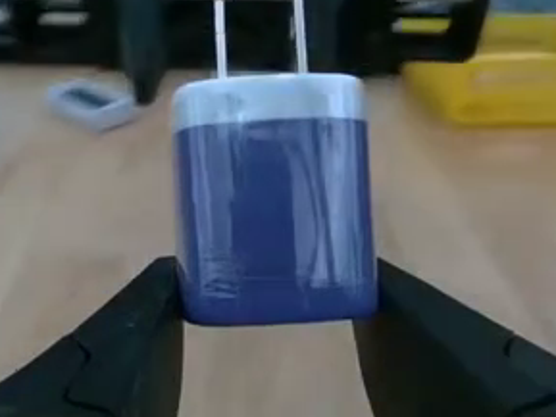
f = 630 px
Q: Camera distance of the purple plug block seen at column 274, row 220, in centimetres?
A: 8.1 cm
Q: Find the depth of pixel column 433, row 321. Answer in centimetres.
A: 8.2 cm
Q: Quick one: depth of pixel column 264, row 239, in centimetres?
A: 8.1 cm
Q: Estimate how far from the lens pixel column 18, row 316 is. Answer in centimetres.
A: 26.2 cm
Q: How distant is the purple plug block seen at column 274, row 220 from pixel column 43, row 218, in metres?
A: 0.277 m
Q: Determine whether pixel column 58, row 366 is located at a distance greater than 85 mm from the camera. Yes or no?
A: no
